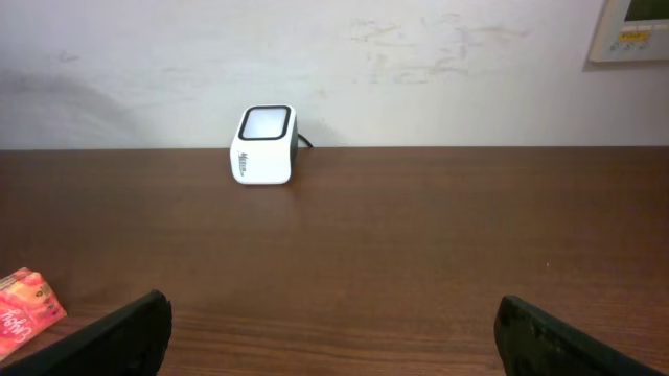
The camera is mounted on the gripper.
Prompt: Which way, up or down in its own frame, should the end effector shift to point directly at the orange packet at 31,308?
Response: down

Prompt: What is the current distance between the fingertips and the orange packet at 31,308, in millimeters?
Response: 323

